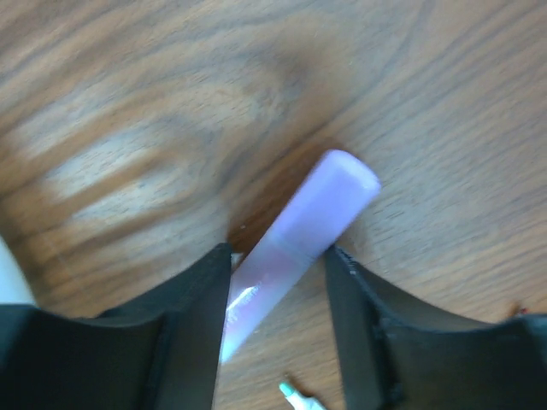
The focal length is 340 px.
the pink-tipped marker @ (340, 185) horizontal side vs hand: Right.
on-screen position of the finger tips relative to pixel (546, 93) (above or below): Below.
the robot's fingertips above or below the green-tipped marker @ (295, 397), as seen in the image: Above.
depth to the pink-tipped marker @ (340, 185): 13 cm.
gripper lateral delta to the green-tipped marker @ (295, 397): Right by 1 cm.
